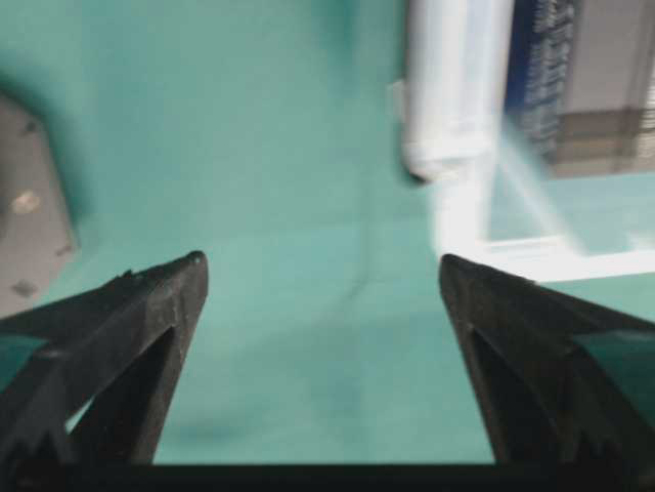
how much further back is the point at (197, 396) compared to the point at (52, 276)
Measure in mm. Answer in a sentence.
It's 81 mm deeper.
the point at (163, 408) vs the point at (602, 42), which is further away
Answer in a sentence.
The farther one is the point at (602, 42).
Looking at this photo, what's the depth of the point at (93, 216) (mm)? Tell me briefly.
Roughly 413 mm from the viewpoint.
